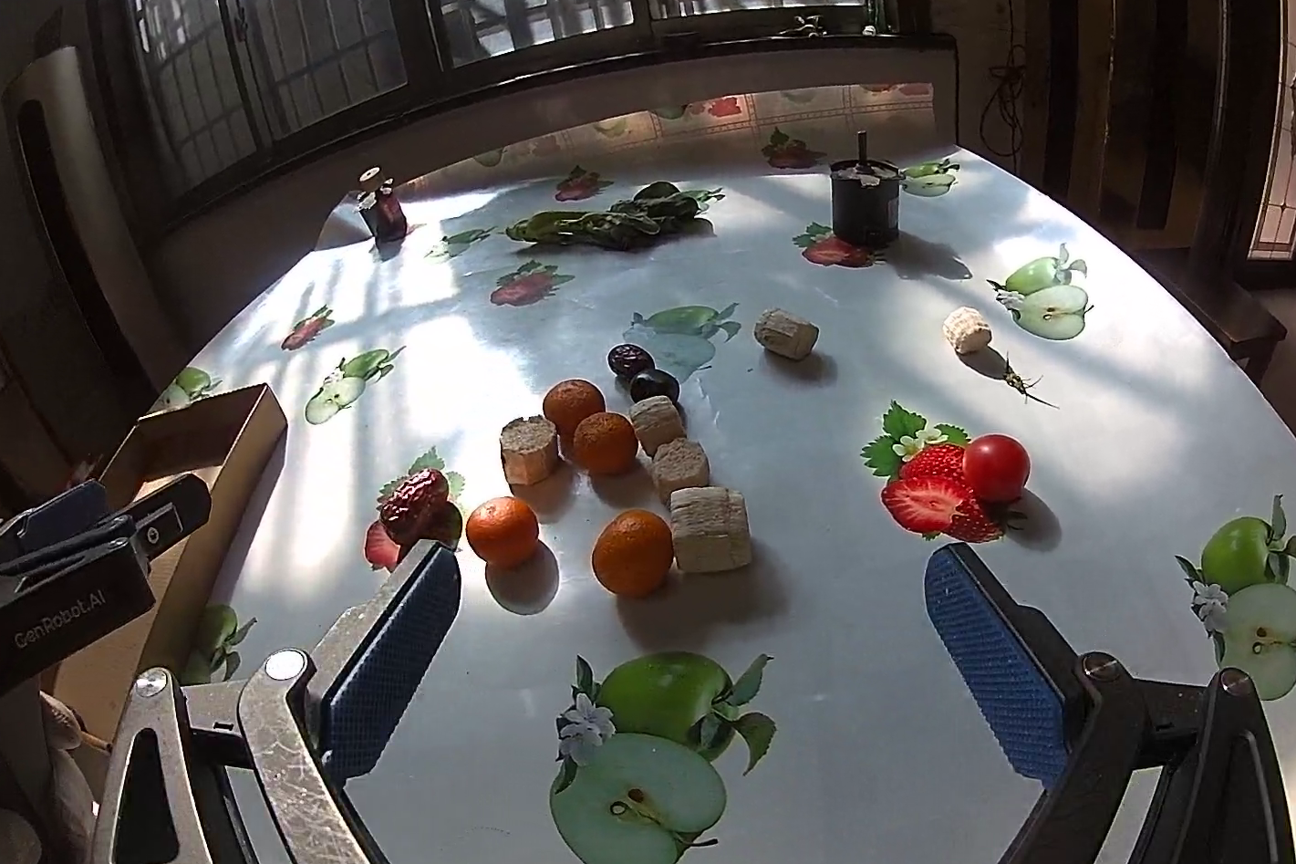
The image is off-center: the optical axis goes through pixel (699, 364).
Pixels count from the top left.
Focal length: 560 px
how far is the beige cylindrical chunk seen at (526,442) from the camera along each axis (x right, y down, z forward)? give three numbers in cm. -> (-8.3, 3.0, 26.9)
